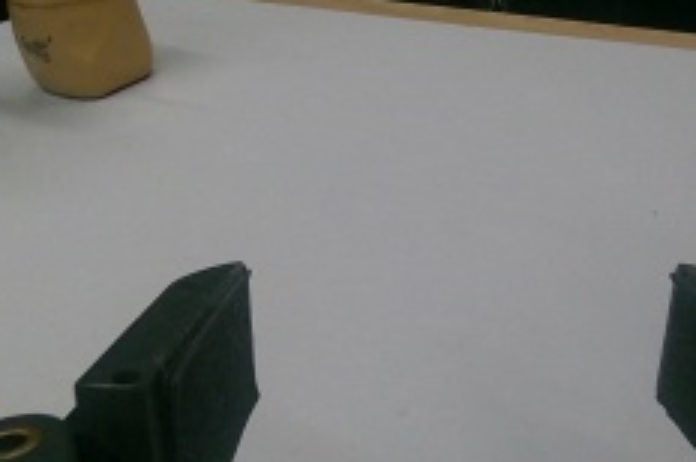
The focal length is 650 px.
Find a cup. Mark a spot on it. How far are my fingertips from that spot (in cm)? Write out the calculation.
Where the fingertips would meet: at (452, 319), depth: about 11.2 cm
Cup: at (82, 34), depth: about 38.8 cm
Forward = object depth - fingertip depth = 38.8 - 11.2 = 27.6 cm
Right of the fingertips: about -19.9 cm
Down from the fingertips: about -15.4 cm
Total distance = sqrt(forward^2 + right^2 + down^2) = sqrt(27.6^2 + (-19.9)^2 + (-15.4)^2) = 37.3 cm
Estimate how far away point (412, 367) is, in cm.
20.5
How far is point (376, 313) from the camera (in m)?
0.227
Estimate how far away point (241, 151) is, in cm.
33.4
